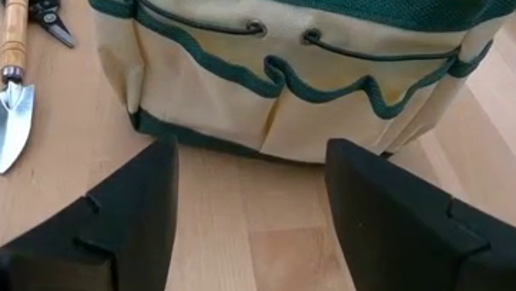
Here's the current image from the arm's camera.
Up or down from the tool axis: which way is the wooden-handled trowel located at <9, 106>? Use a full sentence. To aim directly at the wooden-handled trowel located at <9, 106>, the end effector must shift, in its own frame, down.
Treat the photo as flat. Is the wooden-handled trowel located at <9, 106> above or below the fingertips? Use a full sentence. In the photo, the wooden-handled trowel located at <9, 106> is above the fingertips.
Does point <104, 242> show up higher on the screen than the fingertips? No.
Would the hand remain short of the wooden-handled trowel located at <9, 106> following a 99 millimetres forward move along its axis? Yes
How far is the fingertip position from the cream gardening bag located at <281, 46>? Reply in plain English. Distance from the fingertips to the cream gardening bag located at <281, 46>: 105 millimetres.
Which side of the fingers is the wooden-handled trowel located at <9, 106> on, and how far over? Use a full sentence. Measured sideways from the fingers, the position of the wooden-handled trowel located at <9, 106> is 151 millimetres to the left.
